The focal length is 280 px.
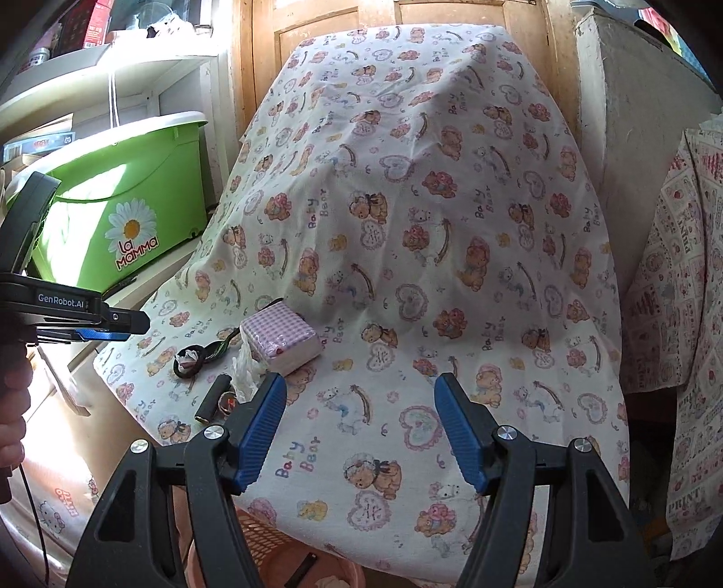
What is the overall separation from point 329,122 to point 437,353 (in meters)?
0.284

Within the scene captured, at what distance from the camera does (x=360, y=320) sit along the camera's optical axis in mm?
274

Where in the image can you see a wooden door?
(452, 14)

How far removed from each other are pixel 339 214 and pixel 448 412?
0.214 m

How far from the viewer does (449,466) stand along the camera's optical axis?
0.157m

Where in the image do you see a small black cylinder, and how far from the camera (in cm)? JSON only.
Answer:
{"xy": [212, 398], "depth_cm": 19.8}

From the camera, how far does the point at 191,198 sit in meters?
0.477

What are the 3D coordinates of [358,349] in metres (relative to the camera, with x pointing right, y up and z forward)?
(-0.002, -0.041, 0.254)

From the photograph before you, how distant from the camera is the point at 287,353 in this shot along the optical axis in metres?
0.225

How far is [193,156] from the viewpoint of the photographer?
0.437m

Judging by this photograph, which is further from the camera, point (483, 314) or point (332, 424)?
point (483, 314)

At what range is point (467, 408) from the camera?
0.085 meters

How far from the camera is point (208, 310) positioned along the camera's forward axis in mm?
321

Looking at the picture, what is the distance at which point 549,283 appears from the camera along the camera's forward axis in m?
0.249

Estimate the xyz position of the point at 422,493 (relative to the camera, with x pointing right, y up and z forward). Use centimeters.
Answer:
(3.9, -12.0, 14.4)

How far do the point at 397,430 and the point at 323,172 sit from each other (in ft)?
0.779

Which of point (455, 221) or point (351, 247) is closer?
point (455, 221)

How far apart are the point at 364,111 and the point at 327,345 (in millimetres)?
271

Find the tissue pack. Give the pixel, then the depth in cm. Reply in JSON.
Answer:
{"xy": [280, 337], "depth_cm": 23.4}

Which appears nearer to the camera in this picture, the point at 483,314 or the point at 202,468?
the point at 202,468
